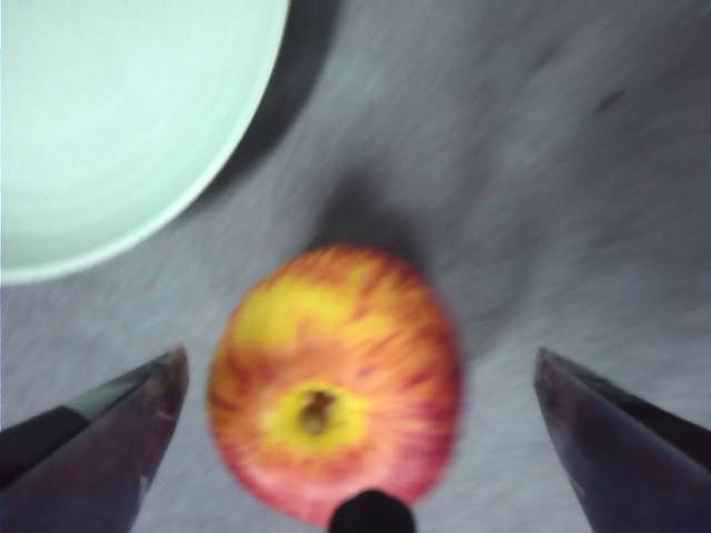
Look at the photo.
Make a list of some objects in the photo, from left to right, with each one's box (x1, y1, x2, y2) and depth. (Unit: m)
light green plate: [1, 0, 289, 283], 0.170 m
red yellow apple: [208, 244, 462, 526], 0.117 m

